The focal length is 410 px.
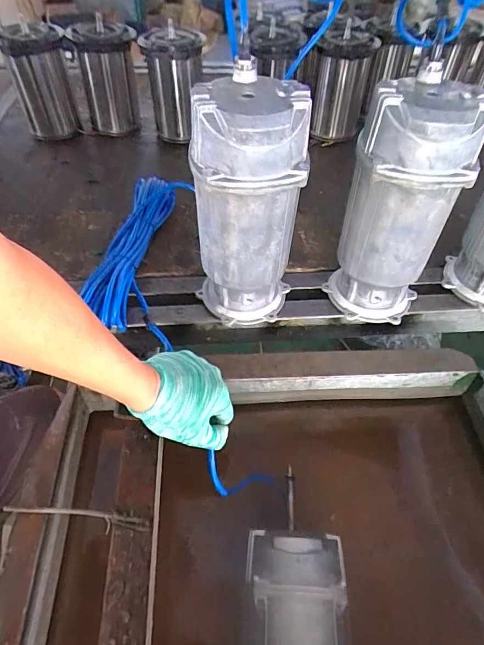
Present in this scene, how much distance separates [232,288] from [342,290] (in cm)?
18.9

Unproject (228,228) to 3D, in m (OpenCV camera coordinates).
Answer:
(-0.015, -0.108, 0.471)

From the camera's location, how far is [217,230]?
485 millimetres

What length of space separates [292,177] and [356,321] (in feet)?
0.887

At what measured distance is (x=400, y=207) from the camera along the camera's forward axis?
1.553 feet

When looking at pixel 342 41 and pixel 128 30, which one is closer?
pixel 342 41

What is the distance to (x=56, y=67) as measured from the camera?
938 mm

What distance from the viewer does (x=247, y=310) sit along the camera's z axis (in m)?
0.602

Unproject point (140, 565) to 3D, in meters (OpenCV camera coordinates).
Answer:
(-0.100, 0.241, 0.407)

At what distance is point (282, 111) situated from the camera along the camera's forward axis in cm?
40.1

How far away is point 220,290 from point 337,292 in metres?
0.186

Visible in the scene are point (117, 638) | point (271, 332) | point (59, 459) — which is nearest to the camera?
point (117, 638)

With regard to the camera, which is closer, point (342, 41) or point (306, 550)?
point (306, 550)

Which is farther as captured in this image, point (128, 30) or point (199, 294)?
point (128, 30)

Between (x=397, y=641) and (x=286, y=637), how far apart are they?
6.27 inches

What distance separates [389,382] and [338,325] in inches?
4.47

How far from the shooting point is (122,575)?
15.82 inches

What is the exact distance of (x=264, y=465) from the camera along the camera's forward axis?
0.656 m

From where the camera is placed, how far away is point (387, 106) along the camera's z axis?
426 millimetres

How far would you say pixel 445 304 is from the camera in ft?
2.123

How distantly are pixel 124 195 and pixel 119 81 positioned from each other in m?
0.330

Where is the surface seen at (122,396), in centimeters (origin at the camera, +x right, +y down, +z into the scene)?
(-11.7, 7.2, 40.2)

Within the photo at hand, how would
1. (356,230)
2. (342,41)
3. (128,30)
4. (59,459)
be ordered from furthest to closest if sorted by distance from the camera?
(128,30) → (342,41) → (356,230) → (59,459)
